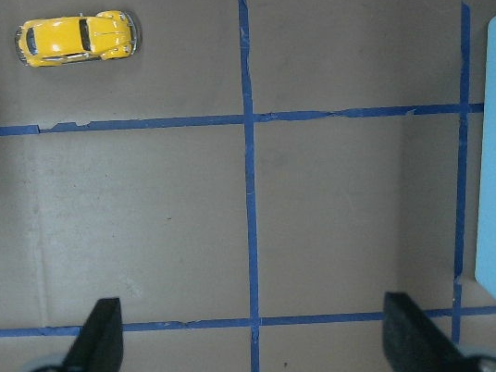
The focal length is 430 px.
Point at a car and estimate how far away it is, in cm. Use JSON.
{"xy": [47, 43], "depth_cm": 44.1}
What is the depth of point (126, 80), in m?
0.468
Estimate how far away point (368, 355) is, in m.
0.519
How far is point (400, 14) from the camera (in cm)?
45.6
